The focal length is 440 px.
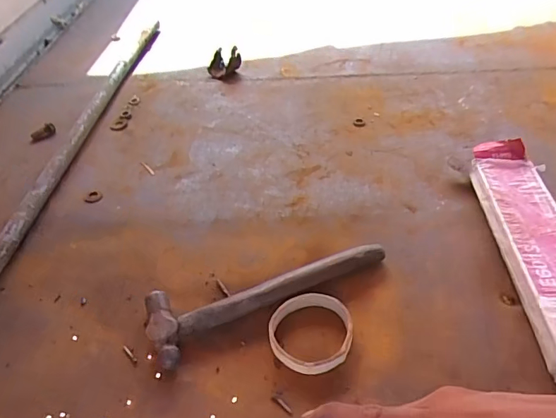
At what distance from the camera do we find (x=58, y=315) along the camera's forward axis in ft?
1.696

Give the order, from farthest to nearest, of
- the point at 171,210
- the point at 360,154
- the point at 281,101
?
the point at 281,101 > the point at 360,154 > the point at 171,210

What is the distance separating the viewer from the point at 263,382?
1.478 ft

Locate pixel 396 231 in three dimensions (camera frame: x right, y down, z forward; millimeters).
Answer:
(154, 29, 580)

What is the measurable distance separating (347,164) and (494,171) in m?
0.206

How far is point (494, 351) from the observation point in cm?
45.6

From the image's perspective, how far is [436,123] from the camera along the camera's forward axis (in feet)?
2.537

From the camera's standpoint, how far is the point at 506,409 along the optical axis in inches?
9.34

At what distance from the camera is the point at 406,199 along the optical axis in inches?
24.80

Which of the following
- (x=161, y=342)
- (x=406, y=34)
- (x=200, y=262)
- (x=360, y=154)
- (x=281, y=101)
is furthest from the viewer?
(x=406, y=34)

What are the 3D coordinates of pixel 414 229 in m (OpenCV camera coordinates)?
(0.180, 0.026, 0.585)

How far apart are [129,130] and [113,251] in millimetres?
288

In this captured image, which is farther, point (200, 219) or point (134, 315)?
point (200, 219)

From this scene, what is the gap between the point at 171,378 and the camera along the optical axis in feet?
1.493

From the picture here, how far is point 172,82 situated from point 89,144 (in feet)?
0.762

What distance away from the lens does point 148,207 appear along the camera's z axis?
2.076ft

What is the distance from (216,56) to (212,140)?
239 millimetres

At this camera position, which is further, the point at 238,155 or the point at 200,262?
the point at 238,155

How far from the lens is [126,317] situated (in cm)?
51.2

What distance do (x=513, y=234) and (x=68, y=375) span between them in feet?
1.710

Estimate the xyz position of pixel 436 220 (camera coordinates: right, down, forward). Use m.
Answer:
(0.213, 0.016, 0.597)

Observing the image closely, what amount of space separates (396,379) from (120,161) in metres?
0.527

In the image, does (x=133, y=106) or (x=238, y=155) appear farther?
(x=133, y=106)
